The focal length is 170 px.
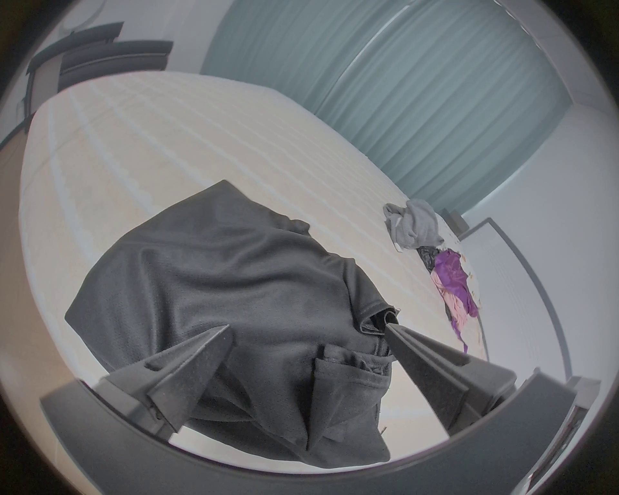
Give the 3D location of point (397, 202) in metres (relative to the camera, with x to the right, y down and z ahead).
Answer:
(0.428, -0.221, 0.742)

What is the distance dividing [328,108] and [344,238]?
59.26 inches

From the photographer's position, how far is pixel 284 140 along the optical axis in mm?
400

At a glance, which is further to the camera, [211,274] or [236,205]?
[236,205]

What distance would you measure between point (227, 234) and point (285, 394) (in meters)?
0.145

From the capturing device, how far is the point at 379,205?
52.6 centimetres

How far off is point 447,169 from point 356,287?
168.9 cm

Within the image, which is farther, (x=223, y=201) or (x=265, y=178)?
(x=265, y=178)

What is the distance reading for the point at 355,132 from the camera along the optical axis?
4.133 feet

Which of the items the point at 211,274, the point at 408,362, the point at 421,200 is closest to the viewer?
the point at 408,362

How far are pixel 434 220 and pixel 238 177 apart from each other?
566 millimetres

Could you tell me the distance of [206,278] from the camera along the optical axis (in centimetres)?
11.5

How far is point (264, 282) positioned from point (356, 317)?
11.0cm

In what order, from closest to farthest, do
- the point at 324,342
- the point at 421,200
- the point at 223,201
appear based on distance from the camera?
the point at 324,342 → the point at 223,201 → the point at 421,200

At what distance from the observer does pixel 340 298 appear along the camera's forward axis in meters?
0.186

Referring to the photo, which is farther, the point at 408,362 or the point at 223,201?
the point at 223,201

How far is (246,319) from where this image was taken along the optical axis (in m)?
0.119

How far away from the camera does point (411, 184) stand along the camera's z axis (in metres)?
1.367

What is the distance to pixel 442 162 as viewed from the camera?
1.127 m

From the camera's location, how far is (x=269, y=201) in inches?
9.30

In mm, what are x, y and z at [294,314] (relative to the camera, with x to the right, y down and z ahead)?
(-13, 60, 145)

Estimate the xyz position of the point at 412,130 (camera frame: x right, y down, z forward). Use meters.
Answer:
(0.861, -0.983, 1.076)
